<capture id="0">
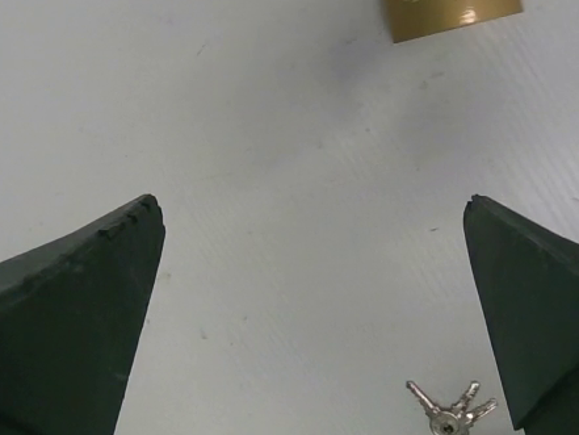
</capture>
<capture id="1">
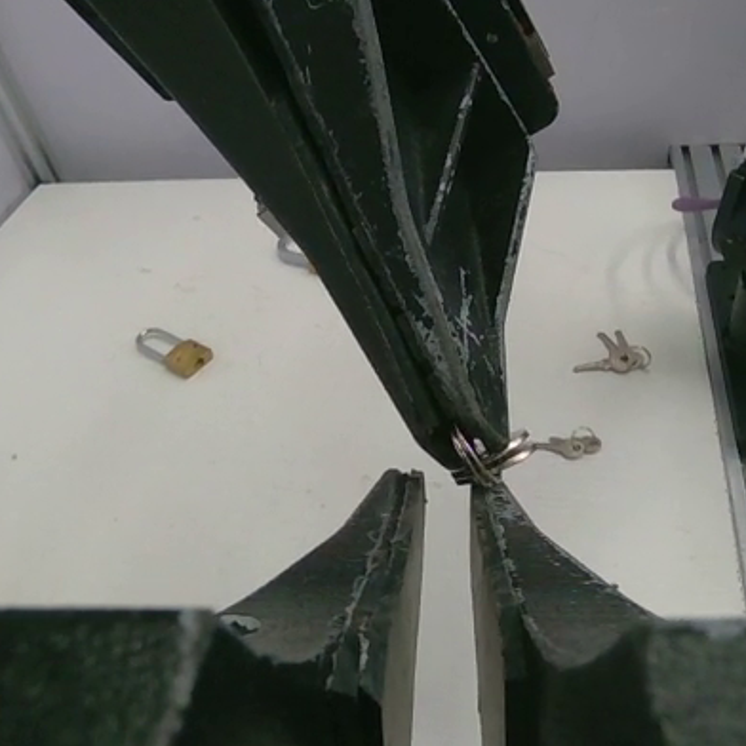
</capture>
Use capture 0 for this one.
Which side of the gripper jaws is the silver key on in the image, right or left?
Right.

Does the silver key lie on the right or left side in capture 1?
Right.

